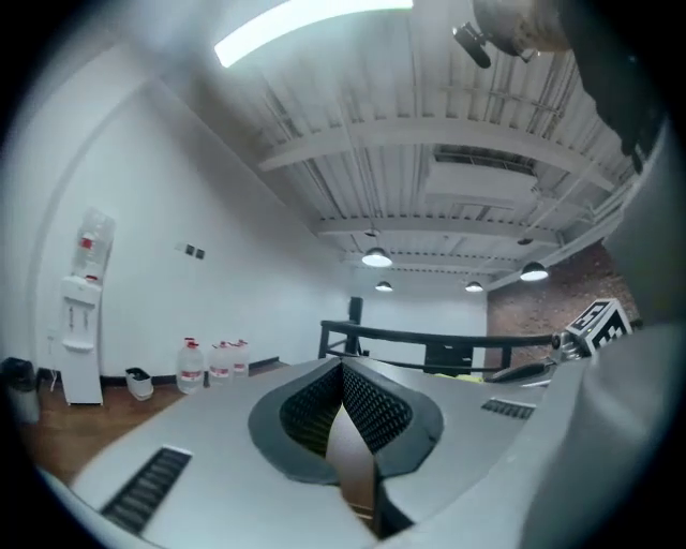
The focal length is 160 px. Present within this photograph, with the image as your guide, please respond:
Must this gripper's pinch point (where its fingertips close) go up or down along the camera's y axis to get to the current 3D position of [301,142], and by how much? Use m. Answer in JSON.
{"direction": "up", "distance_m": 1.629}

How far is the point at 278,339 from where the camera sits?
2.55 m

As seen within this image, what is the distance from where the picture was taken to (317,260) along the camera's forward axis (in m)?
3.89

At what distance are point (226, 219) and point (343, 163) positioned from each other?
171.5 cm

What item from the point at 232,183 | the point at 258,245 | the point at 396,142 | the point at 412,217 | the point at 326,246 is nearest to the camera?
the point at 396,142

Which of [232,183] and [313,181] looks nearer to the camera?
[232,183]

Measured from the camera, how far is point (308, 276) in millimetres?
3525

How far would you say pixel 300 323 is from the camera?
10.547 ft

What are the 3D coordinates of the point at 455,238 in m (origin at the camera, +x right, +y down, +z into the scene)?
(2.681, -0.851, 3.396)

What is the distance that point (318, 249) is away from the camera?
3.92m

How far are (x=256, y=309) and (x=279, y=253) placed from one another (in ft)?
3.30

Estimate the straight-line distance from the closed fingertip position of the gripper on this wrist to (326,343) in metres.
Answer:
1.24

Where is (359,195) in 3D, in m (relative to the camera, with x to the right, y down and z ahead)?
(0.283, -1.357, 2.634)

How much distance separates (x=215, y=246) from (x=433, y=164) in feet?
8.62

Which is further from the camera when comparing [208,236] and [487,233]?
[487,233]

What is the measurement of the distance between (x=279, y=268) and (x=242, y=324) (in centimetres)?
109.9

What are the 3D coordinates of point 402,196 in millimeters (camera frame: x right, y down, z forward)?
(992, -1296, 2477)

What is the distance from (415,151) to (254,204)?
227.9 cm

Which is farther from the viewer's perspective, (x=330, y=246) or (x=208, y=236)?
(x=330, y=246)

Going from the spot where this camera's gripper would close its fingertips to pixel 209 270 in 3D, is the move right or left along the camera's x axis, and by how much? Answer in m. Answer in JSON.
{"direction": "left", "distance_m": 1.517}

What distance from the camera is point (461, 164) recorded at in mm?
1325

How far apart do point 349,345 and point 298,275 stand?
1761 mm

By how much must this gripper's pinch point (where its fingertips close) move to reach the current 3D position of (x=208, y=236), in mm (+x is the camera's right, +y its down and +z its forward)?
(-1530, -478, 1387)

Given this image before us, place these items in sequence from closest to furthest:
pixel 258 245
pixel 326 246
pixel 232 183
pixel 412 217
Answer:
pixel 232 183, pixel 258 245, pixel 412 217, pixel 326 246

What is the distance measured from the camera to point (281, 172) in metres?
2.22

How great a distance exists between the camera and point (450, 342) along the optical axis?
956 millimetres

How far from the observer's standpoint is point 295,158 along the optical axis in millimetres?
1660
